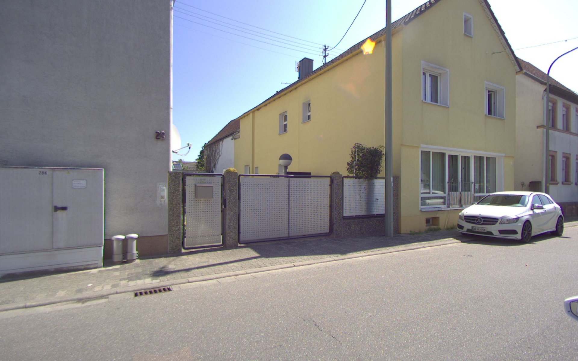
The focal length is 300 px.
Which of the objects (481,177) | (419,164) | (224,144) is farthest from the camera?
(224,144)

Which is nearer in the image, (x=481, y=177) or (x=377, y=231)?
(x=377, y=231)

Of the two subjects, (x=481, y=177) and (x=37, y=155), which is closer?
(x=37, y=155)

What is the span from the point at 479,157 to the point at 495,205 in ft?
16.0

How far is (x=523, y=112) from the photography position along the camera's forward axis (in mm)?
16143

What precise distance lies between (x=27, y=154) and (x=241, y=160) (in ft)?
58.3

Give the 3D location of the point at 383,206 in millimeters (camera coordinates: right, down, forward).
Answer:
(2886, 722, 9253)

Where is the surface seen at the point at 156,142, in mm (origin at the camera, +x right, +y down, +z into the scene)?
(-2798, -808, 6184)

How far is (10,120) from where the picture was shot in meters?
5.04

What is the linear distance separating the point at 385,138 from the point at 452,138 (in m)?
3.79

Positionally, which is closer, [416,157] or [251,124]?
[416,157]

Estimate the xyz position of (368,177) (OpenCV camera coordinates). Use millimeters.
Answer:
(2410, -161, 9229)

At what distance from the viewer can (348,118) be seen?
12.0 m

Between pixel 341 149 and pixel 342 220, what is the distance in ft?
14.5

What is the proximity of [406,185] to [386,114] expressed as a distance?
97.5 inches

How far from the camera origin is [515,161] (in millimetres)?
16244

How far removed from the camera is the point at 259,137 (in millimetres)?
20065

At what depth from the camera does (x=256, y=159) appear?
20385 mm

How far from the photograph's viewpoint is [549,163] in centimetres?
1643

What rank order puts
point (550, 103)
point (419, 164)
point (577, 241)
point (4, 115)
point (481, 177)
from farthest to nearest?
point (550, 103), point (481, 177), point (419, 164), point (577, 241), point (4, 115)

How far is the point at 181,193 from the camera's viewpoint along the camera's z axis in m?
6.59

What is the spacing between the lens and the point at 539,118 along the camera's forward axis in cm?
1551

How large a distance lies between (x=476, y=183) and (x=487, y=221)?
16.7 ft
